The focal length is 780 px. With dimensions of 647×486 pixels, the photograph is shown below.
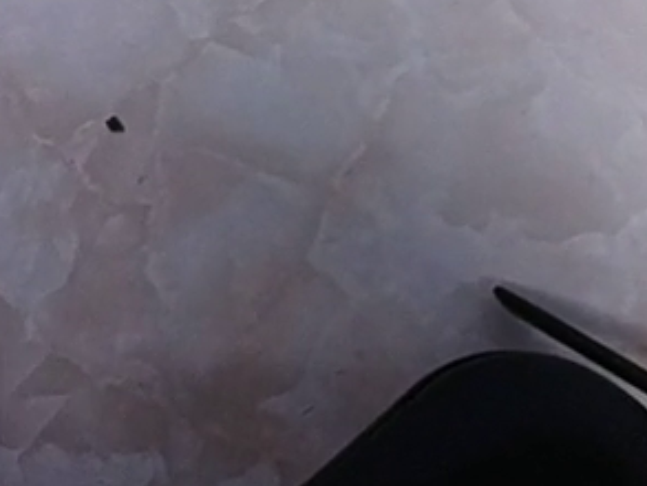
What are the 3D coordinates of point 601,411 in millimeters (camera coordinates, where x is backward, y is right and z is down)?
(-117, 44, 27)

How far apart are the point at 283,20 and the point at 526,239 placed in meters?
0.06

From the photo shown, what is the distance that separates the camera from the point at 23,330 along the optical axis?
5.54 inches

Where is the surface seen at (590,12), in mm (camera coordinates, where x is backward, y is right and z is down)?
(-143, 52, -46)

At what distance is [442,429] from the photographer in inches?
4.65

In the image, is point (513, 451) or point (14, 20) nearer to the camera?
point (513, 451)

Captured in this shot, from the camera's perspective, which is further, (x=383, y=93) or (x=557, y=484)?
(x=383, y=93)

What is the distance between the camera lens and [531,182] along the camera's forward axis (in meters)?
0.14

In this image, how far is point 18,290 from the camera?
0.14m

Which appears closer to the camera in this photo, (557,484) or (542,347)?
(557,484)

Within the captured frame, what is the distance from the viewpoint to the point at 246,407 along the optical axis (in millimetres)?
137

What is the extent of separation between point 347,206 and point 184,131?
0.03m

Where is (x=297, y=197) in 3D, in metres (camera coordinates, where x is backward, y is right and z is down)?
(-0.141, -0.005, -0.008)

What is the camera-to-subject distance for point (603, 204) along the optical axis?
138 mm

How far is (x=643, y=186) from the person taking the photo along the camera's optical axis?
13.8cm

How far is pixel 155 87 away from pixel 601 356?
0.318 ft

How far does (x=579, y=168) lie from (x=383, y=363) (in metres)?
0.05

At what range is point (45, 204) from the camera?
0.471 ft

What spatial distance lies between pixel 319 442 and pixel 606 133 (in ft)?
0.26

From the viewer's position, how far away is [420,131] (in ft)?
0.47
